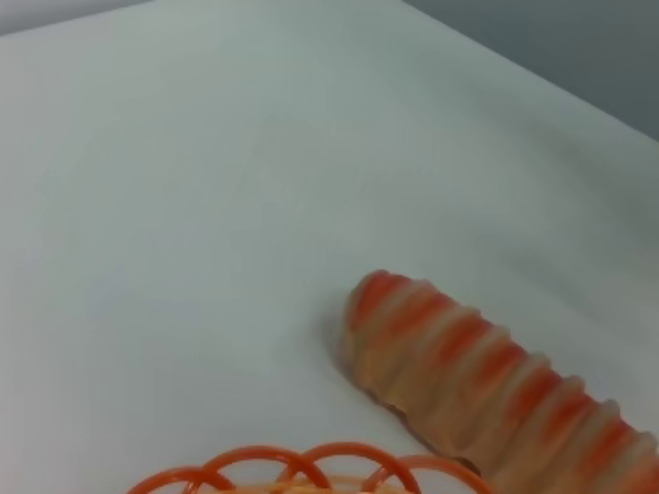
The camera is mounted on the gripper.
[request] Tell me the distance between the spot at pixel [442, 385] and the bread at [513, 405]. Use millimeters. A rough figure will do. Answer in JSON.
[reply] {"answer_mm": 24}
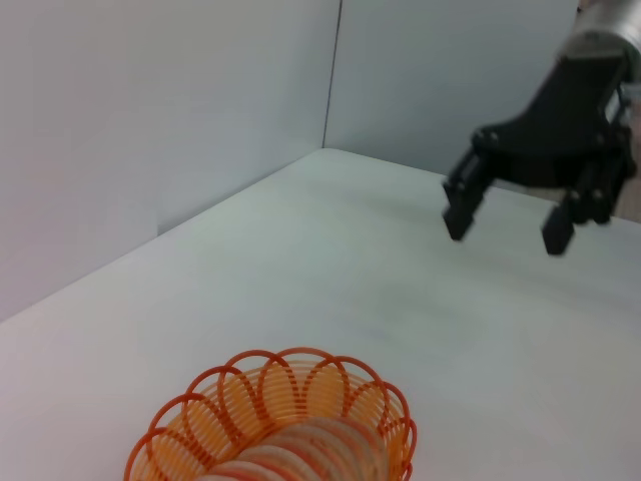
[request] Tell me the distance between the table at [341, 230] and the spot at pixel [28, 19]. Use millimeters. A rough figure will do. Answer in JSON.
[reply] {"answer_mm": 356}
